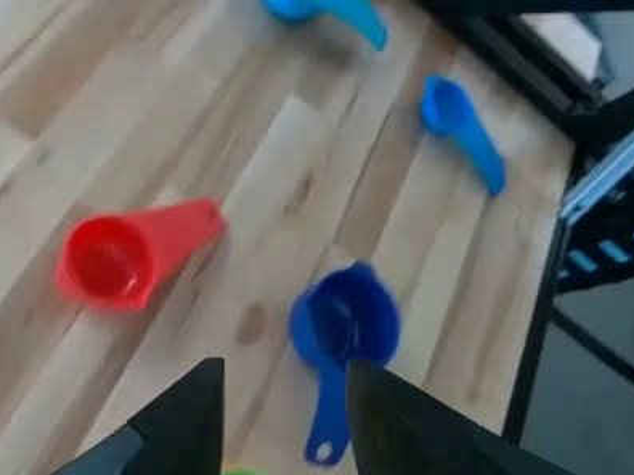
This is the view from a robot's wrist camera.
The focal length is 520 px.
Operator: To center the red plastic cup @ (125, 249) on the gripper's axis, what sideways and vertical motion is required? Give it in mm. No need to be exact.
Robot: Left: 91 mm; down: 36 mm
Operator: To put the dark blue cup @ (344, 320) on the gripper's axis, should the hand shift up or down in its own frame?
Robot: Down
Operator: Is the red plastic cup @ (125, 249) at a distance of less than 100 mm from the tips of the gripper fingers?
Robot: No
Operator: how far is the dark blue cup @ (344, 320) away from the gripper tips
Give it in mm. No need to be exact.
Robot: 302 mm
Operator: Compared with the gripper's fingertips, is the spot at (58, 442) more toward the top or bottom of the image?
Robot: Bottom
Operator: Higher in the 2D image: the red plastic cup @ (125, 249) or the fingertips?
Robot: The red plastic cup @ (125, 249)
